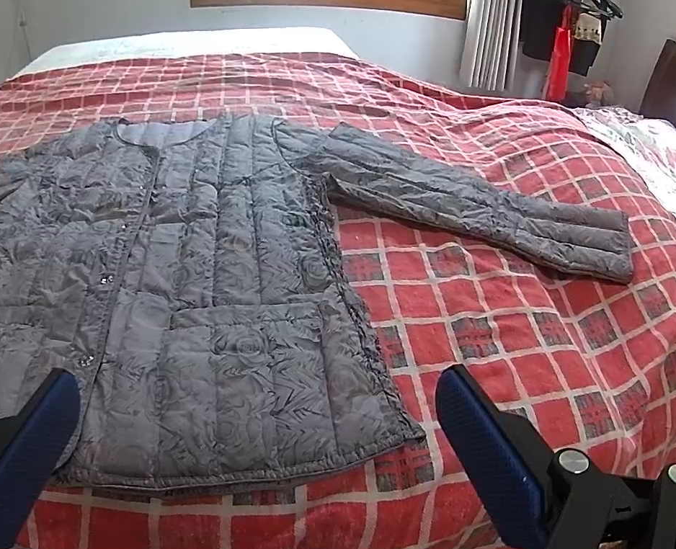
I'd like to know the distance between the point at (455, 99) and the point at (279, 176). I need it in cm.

60.9

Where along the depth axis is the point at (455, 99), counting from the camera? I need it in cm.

93.0

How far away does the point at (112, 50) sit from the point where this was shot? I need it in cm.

105.5

